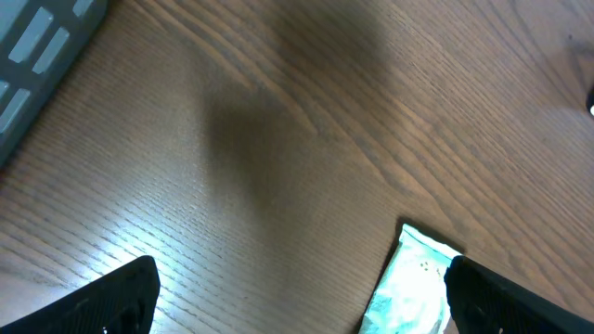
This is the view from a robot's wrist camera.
Depth comparison of the surface at (500,63) and the surface at (28,119): the farther is the surface at (500,63).
The Euclidean distance from the surface at (500,63) to the surface at (88,119) measures 36.7 cm.
From the lens, the surface at (88,119) is about 20.2 cm away.
distance from the surface at (112,85) to the surface at (28,119) is roughly 5.1 cm
The range from the camera to the surface at (132,106) is 20.9 cm.
The surface at (112,85) has a depth from the camera of 20.6 cm.
The camera is separated from the surface at (428,293) by 26.1 cm.
